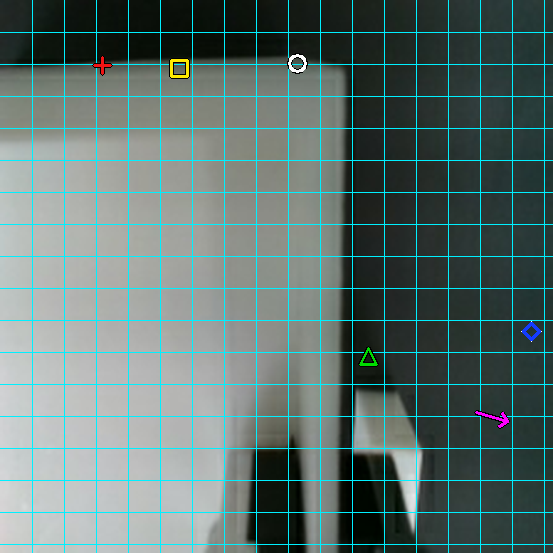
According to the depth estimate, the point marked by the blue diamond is 0.188 meters from the camera.
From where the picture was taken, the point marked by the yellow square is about 0.158 meters away.
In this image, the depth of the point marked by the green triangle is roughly 0.186 meters.
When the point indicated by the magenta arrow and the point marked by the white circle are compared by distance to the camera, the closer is the point marked by the white circle.
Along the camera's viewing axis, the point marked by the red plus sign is 0.156 meters out.
